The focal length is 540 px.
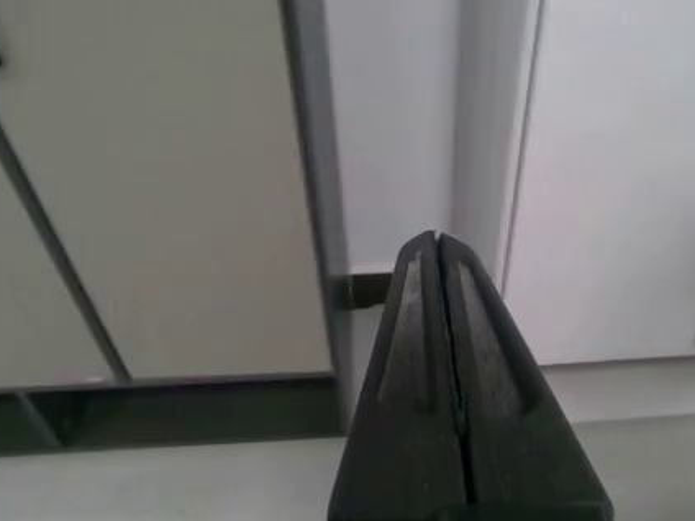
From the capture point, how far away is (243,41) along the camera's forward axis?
0.430 m

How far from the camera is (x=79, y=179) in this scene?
1.631 feet

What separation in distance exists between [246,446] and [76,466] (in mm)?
227

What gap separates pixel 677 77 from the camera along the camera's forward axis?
1.464 feet

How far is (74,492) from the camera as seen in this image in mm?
711

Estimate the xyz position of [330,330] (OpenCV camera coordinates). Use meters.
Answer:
(-0.019, 0.081, 0.617)

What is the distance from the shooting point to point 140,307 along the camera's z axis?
58.8 centimetres

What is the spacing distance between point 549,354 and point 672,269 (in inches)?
6.93

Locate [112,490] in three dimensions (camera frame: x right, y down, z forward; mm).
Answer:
(-304, 300, 708)

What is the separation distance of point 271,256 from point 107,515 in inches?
16.40

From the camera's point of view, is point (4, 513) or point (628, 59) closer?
point (628, 59)

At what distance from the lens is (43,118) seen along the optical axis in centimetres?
46.3

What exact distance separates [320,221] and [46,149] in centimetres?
24.4

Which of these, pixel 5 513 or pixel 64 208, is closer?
pixel 64 208

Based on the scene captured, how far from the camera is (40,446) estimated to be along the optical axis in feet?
2.419

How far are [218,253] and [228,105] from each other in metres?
0.155

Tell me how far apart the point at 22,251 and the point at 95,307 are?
8.8 centimetres

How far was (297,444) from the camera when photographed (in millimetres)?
736

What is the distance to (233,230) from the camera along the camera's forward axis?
53.4 cm

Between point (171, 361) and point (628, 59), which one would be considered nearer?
point (628, 59)

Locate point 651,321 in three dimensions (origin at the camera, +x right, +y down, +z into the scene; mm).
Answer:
(372, 75, 619)
